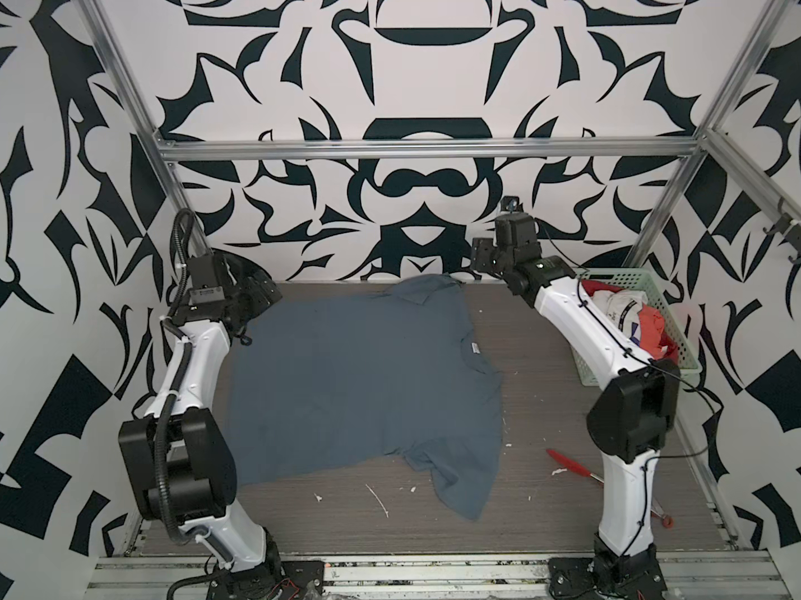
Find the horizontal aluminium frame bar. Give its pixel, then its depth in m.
(161, 142), 0.936 m
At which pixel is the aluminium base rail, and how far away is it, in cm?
(117, 582), 76.7 cm
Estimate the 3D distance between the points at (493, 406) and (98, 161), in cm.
92.8
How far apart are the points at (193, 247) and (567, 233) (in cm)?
101.9
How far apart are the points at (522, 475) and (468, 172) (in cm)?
70.1
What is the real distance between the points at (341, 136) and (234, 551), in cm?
82.7
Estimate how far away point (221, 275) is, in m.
0.702
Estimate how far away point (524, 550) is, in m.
0.791
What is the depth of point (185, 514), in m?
0.503
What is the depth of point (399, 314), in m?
1.195
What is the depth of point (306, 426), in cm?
94.5
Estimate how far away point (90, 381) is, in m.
0.792
